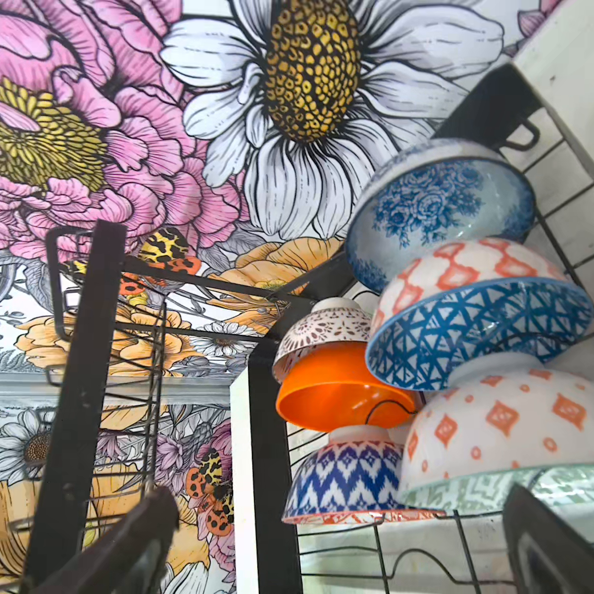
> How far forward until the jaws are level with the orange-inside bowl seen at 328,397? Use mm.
186 mm
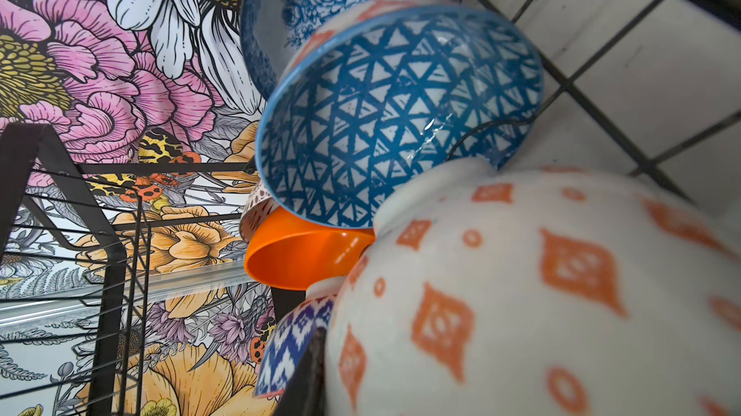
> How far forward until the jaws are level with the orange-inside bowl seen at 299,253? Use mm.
131 mm
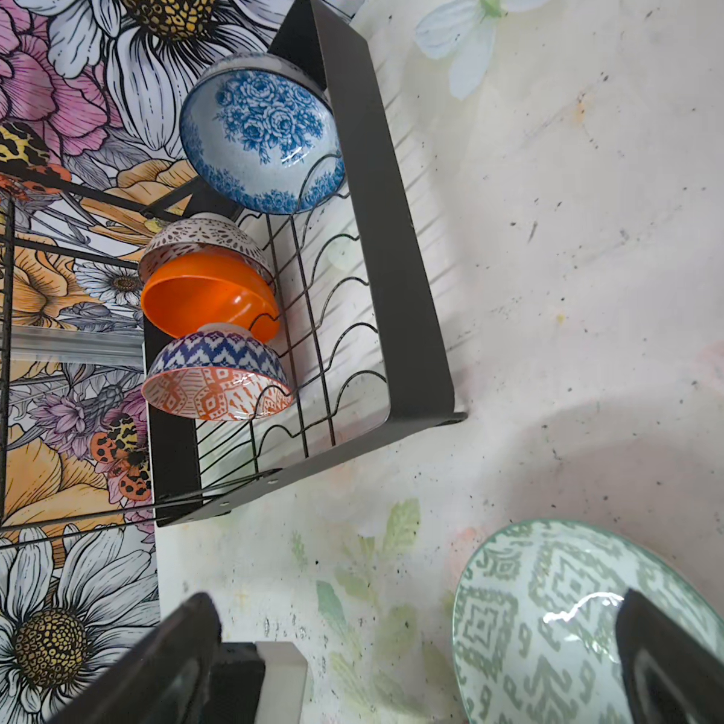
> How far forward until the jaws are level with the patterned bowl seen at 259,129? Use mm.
327 mm
